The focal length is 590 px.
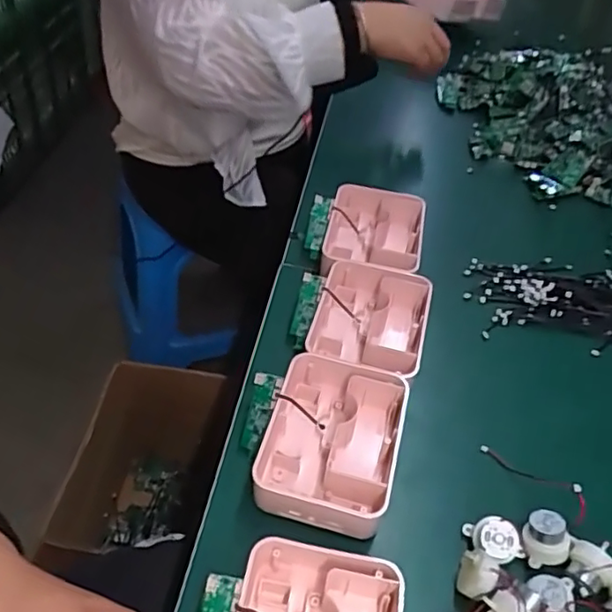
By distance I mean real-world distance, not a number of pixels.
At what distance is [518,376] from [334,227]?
9.51 inches

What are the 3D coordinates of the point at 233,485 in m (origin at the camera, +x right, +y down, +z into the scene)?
(-0.056, 0.137, 0.452)

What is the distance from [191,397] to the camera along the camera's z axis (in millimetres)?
1193

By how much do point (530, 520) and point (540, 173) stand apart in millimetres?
492

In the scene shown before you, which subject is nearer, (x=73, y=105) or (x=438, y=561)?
(x=438, y=561)

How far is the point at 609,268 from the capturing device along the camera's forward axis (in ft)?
2.118

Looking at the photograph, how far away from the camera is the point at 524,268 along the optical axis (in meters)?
0.634

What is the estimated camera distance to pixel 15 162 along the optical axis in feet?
5.206

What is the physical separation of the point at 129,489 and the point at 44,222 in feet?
3.004

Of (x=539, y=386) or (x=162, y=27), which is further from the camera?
(x=162, y=27)

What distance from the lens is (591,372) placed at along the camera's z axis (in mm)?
567

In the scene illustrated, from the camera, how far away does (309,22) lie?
73.2 centimetres

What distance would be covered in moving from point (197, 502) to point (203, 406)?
0.607 ft

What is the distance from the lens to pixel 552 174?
2.495 feet

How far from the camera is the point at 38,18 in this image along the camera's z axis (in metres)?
1.530

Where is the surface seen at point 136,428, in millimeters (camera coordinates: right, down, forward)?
(-340, 245, 1185)

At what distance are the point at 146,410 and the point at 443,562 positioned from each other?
87.6 centimetres

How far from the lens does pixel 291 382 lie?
0.499 meters

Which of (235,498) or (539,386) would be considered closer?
(235,498)

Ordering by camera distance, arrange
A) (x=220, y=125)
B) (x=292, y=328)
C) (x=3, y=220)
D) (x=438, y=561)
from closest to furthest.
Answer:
(x=438, y=561), (x=292, y=328), (x=220, y=125), (x=3, y=220)

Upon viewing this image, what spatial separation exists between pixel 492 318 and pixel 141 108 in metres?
0.637

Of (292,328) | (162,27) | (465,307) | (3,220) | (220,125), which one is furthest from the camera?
(3,220)

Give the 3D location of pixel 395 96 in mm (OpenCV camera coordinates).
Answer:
(133, -312, 884)
